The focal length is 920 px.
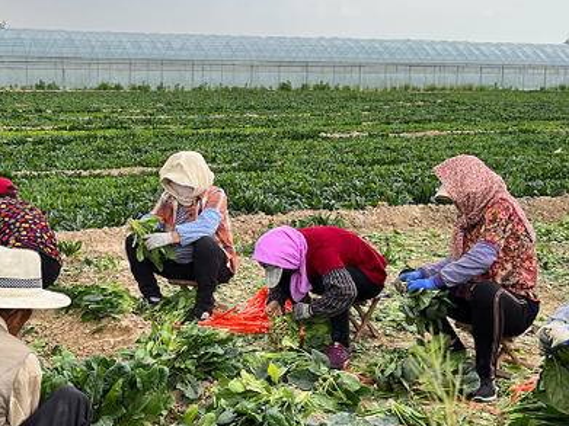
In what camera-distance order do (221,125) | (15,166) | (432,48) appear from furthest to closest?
(432,48) > (221,125) > (15,166)

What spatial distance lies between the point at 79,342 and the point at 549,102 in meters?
42.7

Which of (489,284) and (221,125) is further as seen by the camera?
(221,125)

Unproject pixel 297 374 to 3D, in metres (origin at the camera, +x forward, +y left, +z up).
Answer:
(6.42, -0.08, -1.12)

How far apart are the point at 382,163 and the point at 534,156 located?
384 cm

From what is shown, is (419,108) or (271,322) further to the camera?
(419,108)

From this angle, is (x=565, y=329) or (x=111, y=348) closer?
(x=565, y=329)

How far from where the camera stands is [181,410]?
5.98 meters

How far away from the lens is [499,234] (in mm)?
6623

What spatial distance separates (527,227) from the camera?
22.5 feet

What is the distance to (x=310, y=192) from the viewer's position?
14.8m

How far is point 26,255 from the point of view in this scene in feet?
13.5

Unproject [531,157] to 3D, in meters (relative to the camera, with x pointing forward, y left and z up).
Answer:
(20.34, -5.29, 1.19)

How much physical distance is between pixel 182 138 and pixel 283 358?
59.7ft

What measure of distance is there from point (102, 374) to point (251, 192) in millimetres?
8919

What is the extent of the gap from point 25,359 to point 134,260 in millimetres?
4311

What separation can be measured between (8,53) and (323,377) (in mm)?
53729

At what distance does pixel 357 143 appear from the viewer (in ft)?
76.2

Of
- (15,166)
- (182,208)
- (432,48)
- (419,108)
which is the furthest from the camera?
(432,48)

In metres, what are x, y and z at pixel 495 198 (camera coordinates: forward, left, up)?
(6.65, -1.48, 0.10)

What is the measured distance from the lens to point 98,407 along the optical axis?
5517 millimetres

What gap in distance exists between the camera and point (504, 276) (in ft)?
22.0

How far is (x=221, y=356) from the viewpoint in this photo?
6321mm
